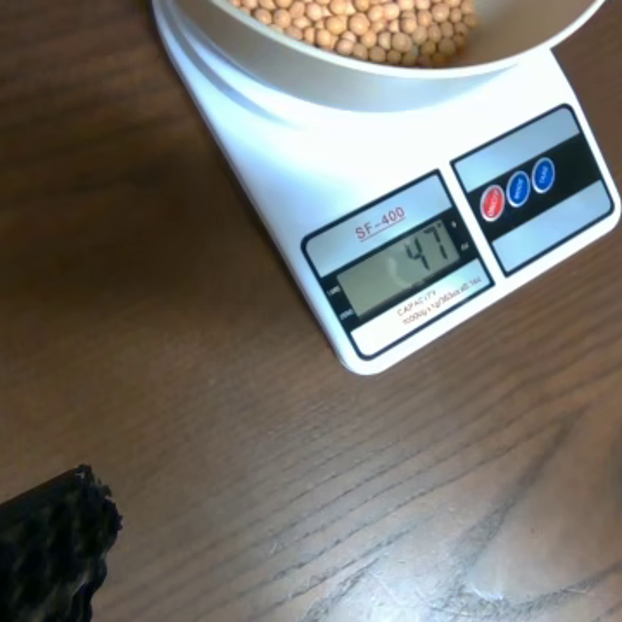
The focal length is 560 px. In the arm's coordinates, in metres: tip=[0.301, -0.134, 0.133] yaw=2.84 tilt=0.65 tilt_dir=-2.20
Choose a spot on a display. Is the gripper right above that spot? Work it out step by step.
Display: pixel (422, 253)
Where the gripper would land: (299, 443)
Gap right in the picture ≈ 0.045 m
Gap up in the picture ≈ 0.078 m
Picture right, in the arm's axes = (cos(yaw), sin(yaw)) = (cos(2.84), sin(2.84)) = (-0.955, 0.297)
Picture up, in the arm's axes = (-sin(yaw), cos(yaw)) = (-0.297, -0.955)
Move = gap right * picture right + gap up * picture up = 0.045 * (-0.955, 0.297) + 0.078 * (-0.297, -0.955) = (-0.066, -0.061) m
New position = tip + move = (0.301, -0.134) + (-0.066, -0.061) = (0.235, -0.195) m
Length of the move = sqrt((-0.066)^2 + (-0.061)^2) = 0.090 m
Lined up (within 0.02 m)? 0.090 >= 0.02, so no
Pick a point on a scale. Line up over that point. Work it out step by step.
Scale: pixel (425, 204)
Where the gripper would land: (299, 443)
Gap right in the picture ≈ 0.046 m
Gap up in the picture ≈ 0.098 m
Picture right, in the arm's axes = (cos(yaw), sin(yaw)) = (cos(2.84), sin(2.84)) = (-0.955, 0.297)
Picture up, in the arm's axes = (-sin(yaw), cos(yaw)) = (-0.297, -0.955)
Move = gap right * picture right + gap up * picture up = 0.046 * (-0.955, 0.297) + 0.098 * (-0.297, -0.955) = (-0.073, -0.080) m
New position = tip + move = (0.301, -0.134) + (-0.073, -0.080) = (0.228, -0.214) m
Length of the move = sqrt((-0.073)^2 + (-0.080)^2) = 0.108 m
Lined up before the move (within 0.02 m)? 0.108 >= 0.02, so no
